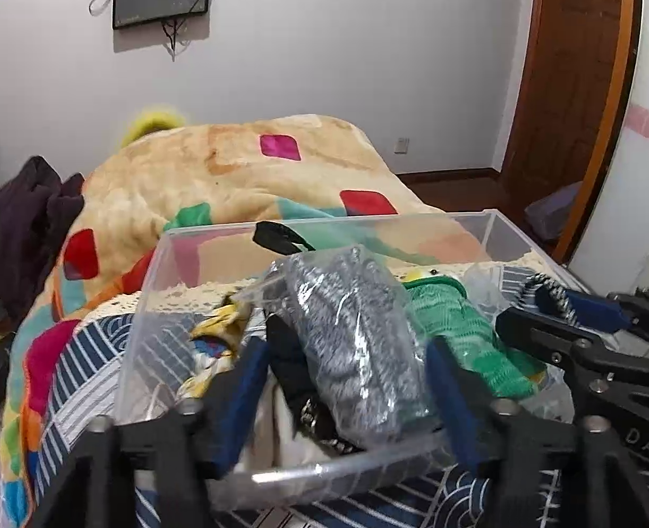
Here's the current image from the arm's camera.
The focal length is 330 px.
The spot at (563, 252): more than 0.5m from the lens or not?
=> Yes.
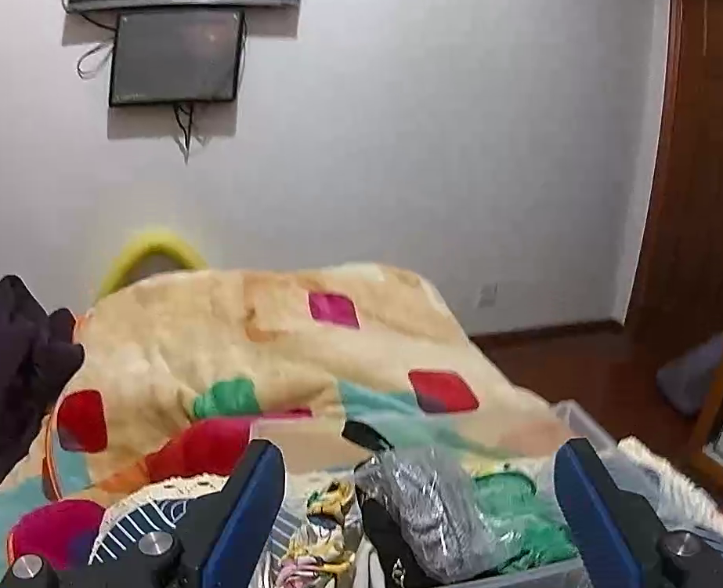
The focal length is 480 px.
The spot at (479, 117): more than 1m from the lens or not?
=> Yes.
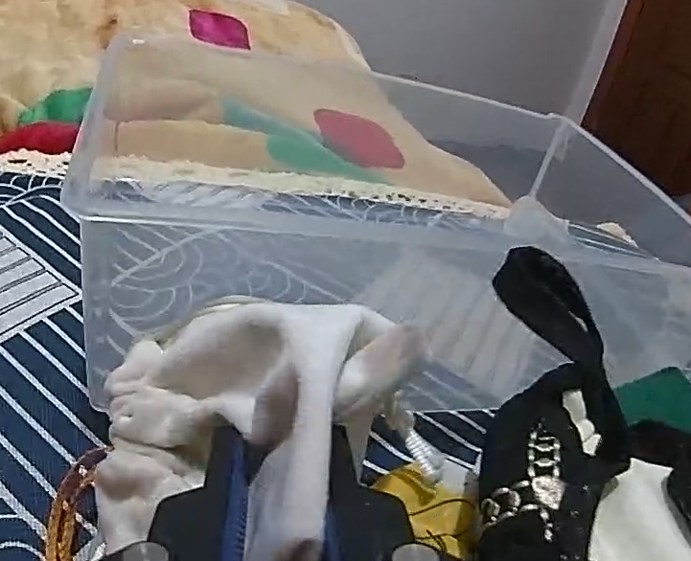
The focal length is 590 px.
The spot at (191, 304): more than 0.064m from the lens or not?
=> Yes.
